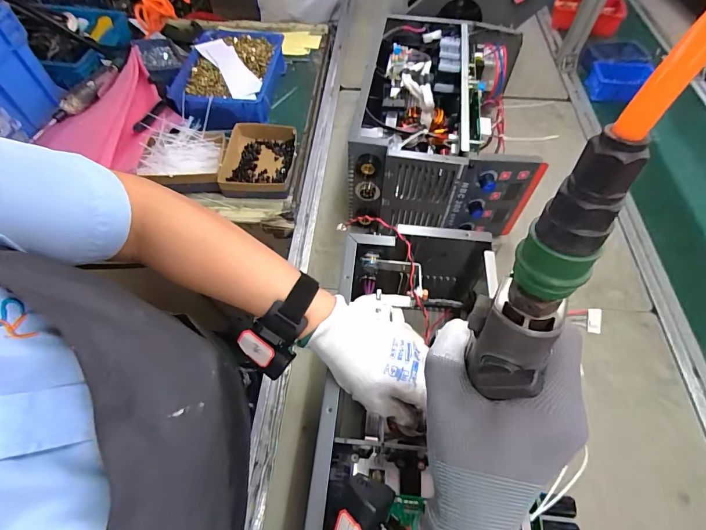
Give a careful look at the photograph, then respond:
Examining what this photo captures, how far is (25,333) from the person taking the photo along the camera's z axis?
18.6 cm

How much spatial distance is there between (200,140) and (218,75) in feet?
0.620

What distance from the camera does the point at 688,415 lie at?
1.744ft

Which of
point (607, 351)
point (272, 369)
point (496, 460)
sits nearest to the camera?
point (496, 460)

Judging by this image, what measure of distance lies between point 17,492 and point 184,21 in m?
1.251

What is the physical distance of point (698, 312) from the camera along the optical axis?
64.9cm

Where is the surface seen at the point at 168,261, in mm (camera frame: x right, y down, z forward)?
(-155, -3, 311)

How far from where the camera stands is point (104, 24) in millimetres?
951

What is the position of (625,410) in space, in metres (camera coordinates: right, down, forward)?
(0.408, 0.218, 0.552)

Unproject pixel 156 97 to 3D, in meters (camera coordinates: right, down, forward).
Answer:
(-0.438, -0.372, 0.822)

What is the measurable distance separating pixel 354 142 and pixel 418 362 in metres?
0.356

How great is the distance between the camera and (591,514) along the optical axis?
496 mm

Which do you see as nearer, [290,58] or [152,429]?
[152,429]

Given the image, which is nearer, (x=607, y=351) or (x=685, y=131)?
(x=607, y=351)

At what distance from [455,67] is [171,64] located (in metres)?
0.648

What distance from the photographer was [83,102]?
78.8 cm

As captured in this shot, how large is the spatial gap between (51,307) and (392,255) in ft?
1.152

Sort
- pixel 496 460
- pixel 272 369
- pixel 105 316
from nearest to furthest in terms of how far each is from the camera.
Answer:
pixel 496 460
pixel 105 316
pixel 272 369

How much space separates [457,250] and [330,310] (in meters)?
0.221

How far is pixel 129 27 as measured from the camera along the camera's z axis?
972 millimetres

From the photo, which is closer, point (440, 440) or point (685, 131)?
point (440, 440)

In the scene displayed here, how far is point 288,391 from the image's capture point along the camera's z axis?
0.541 meters

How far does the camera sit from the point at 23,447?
0.173 metres
